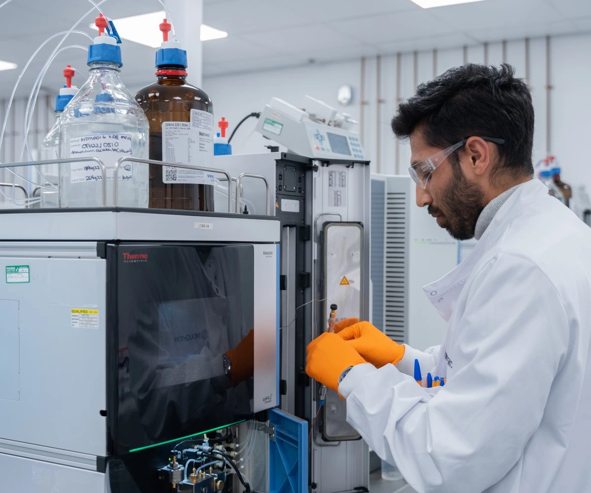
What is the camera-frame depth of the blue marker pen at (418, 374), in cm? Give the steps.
Edges: (416, 358), (421, 386)
Physical span across the line of sight: about 6.1 cm
Span in the image = sqrt((421 - 416)^2 + (386 - 358)^2) = 28 px
Focal length: about 590 px
Depth = focal length * physical span / span in the image = 590 * 6.1 / 28 = 128.5 cm
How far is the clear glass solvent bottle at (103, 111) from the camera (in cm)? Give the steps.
Edges: (101, 14), (101, 206)
Physical span across the line of sight: about 33.3 cm
Span in the image = 206 - 14 = 192 px
Depth = focal length * physical span / span in the image = 590 * 33.3 / 192 = 102.3 cm
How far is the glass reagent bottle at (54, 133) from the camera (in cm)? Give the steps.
Edges: (67, 65), (44, 207)
Physical span across the line of sight: about 30.4 cm
Span in the image = sqrt((67 - 44)^2 + (207 - 65)^2) = 144 px
Depth = focal length * physical span / span in the image = 590 * 30.4 / 144 = 124.6 cm
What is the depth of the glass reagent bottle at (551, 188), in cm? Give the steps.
Edges: (545, 169), (564, 204)
Physical span across the line of sight: about 23.1 cm
Span in the image = sqrt((564 - 545)^2 + (204 - 169)^2) = 40 px
Depth = focal length * physical span / span in the image = 590 * 23.1 / 40 = 340.7 cm
